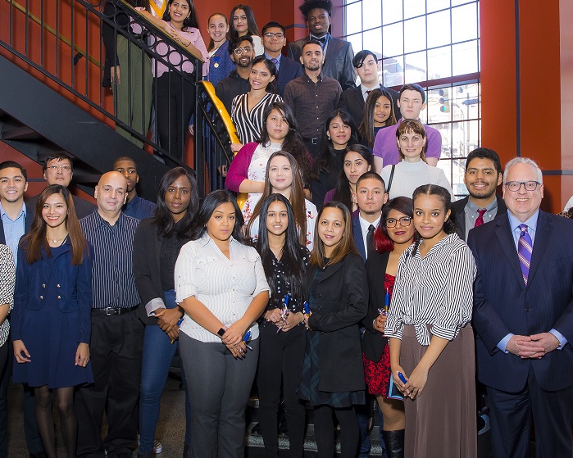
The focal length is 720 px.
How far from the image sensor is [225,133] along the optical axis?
17.7ft

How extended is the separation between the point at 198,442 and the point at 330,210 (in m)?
1.33

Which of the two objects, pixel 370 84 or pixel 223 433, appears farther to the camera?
pixel 370 84

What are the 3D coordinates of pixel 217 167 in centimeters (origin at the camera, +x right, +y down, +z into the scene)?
(-54, -48, 564)

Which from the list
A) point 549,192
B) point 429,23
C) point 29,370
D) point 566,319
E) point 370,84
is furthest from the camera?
point 429,23

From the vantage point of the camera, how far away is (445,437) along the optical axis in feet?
9.71

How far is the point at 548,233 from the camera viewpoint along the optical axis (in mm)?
3191

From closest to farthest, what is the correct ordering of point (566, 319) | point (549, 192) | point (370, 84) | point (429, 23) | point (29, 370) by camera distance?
point (566, 319)
point (29, 370)
point (549, 192)
point (370, 84)
point (429, 23)

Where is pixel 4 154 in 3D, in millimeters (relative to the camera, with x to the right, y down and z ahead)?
(-2332, -618, 5952)

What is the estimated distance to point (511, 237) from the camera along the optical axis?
10.6 feet

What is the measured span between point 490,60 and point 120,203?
2.81 meters

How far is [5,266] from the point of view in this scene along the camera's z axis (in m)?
3.68

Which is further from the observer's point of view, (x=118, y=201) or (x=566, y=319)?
(x=118, y=201)

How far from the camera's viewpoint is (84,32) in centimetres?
684

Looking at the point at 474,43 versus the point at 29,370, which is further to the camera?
the point at 474,43

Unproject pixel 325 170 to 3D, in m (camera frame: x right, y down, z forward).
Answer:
(0.25, -0.37, 4.62)

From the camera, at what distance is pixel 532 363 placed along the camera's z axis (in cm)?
317

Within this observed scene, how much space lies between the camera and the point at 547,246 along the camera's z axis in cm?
318

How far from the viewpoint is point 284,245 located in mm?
3783

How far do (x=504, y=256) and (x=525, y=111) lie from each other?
1975 millimetres

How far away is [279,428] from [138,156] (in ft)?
7.28

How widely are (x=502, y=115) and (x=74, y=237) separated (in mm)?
2994

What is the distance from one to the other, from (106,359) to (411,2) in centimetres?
453
